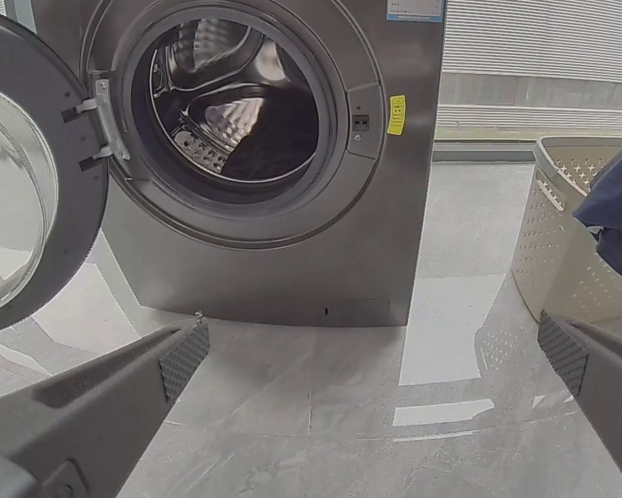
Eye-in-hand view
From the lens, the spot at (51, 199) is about 455 mm away.
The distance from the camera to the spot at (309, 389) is 669 mm.
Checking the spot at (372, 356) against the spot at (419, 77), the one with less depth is the spot at (419, 77).
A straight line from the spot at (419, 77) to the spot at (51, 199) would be 533 mm long.
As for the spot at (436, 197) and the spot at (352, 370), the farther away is the spot at (436, 197).
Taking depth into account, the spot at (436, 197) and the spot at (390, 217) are 606 mm apart.
